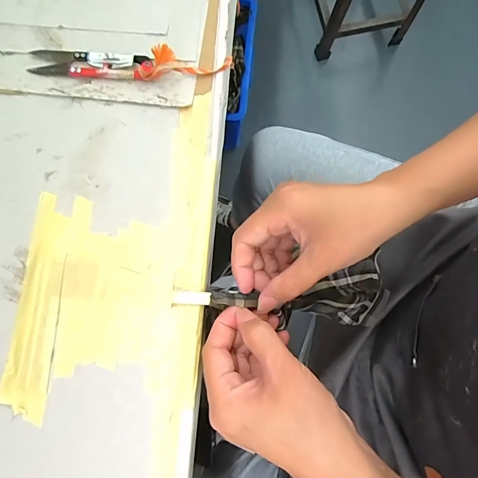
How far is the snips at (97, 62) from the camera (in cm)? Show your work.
Endpoints: (30, 54), (153, 61)
Actual size ≈ 10.2 cm
Size in the image = √((153 - 30)² + (61 - 54)²) = 123 px
Focal length ≈ 360 px
Depth = focal length · actual size / size in the image = 360 · 10.2 / 123 = 29.9 cm
